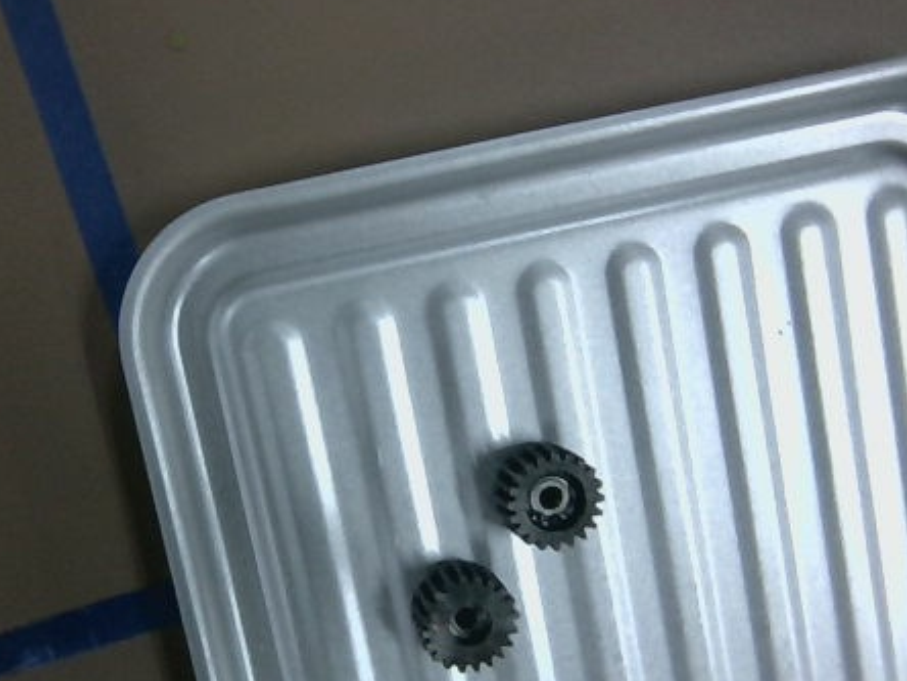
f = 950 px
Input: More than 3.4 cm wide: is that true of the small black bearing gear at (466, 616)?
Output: No.
